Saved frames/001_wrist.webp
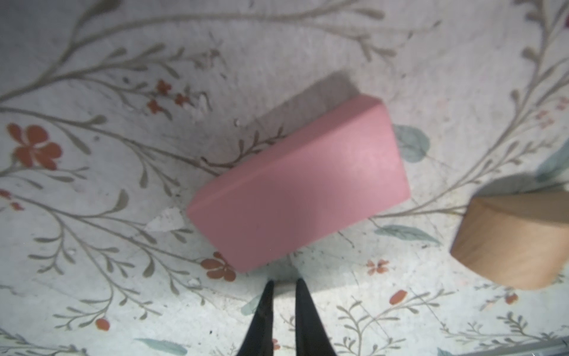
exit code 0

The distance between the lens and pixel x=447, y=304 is 106 millimetres.
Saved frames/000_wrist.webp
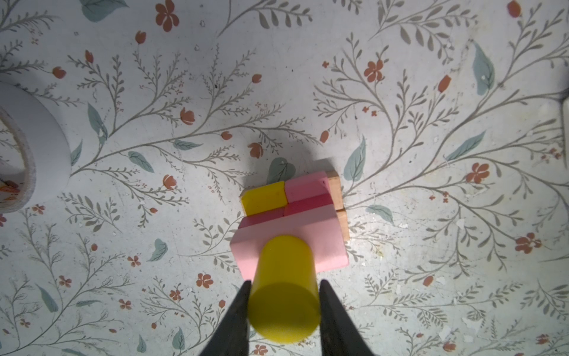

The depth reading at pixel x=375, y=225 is 166 millimetres.
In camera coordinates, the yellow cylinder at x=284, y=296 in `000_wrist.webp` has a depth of 76 millimetres.
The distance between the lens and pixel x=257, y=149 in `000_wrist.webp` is 154 millimetres.
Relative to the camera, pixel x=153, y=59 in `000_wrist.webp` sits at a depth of 141 millimetres.
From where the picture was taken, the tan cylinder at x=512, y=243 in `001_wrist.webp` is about 69 millimetres away.
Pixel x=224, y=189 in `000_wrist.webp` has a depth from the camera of 165 millimetres.
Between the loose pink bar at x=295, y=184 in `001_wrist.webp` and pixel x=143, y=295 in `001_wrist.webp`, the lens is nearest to the loose pink bar at x=295, y=184 in `001_wrist.webp`.
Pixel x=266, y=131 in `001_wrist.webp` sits 63 millimetres from the camera.
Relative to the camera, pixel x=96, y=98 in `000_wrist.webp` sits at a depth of 150 millimetres.
